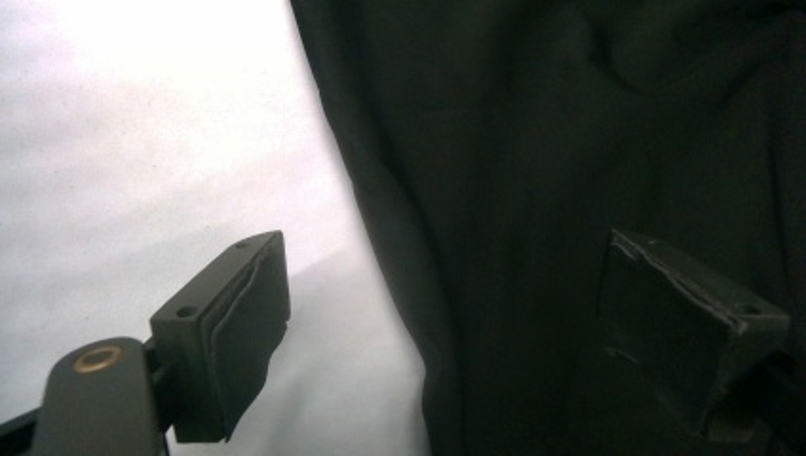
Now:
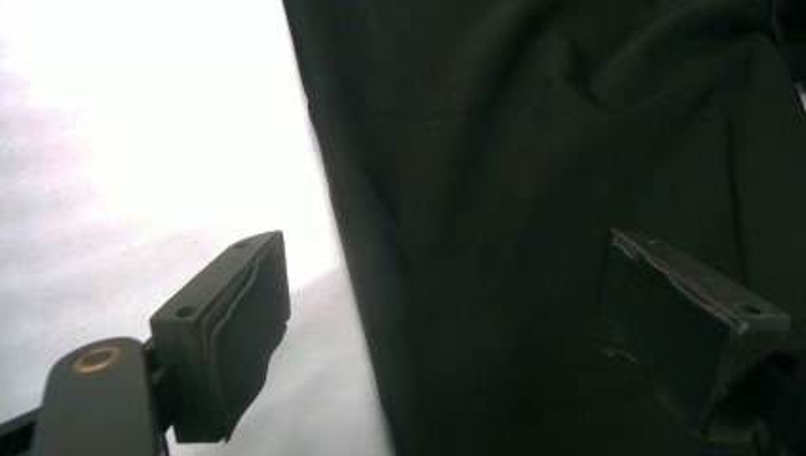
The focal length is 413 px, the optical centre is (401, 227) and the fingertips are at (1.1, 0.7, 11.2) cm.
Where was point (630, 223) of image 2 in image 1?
[661, 216]
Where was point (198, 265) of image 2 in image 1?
[207, 253]
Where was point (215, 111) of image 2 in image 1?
[223, 91]
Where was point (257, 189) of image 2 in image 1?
[271, 173]
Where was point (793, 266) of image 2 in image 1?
out of view
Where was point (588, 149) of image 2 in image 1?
[615, 135]
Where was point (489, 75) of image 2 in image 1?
[506, 59]
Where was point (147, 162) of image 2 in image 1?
[155, 142]
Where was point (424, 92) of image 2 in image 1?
[438, 79]
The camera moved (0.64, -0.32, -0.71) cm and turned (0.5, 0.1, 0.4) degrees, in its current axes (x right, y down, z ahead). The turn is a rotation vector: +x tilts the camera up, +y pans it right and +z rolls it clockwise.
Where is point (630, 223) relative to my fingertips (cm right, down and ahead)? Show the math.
Match in image 1: (661, 216)
Lens distortion: small
With the camera's turn undone = (661, 216) rotated by (-0.5, -0.1, -0.4) degrees = (660, 218)
Disparity in x = 660 - 630 = 30 px
Pixels from centre = 660 - 401 = 259 px
Depth = (focal length * move right - pixels from centre * move ahead) / disparity = (413 * 0.64 - 259 * (-0.71)) / 30 = (264.32 - (-183.89)) / 30 = 448.21 / 30 = 14.9 cm
Right of the camera = (x - centre x) * depth / focal length = (630 - 401) * 14.9 / 413 = 8.3 cm
Down from the camera = (y - centre y) * depth / focal length = (223 - 227) * 14.9 / 413 = -0.1 cm
From the fingertips = (right, down, depth) - fingertips = (8.3, -0.1, 14.9) - (1.1, 0.7, 11.2) = (7.2, -0.8, 3.7) cm
Is that point where the fingertips would close? no
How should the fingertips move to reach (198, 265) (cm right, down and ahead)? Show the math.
Match in image 1: (207, 253)
Lens distortion: small
With the camera's turn undone = (207, 253) rotated by (-0.5, -0.1, -0.4) degrees = (206, 258)
Disparity in x = 206 - 198 = 8 px, too small to triangulate
Depth by eye: about 12.1 cm
Right of the camera = (x - centre x) * depth / focal length = (198 - 401) * 12.1 / 413 = -5.9 cm
Down from the camera = (y - centre y) * depth / focal length = (265 - 227) * 12.1 / 413 = 1.1 cm
From the fingertips = (right, down, depth) - fingertips = (-5.9, 1.1, 12.1) - (1.1, 0.7, 11.2) = (-7.0, 0.4, 0.9) cm
Is that point where the fingertips would close? no
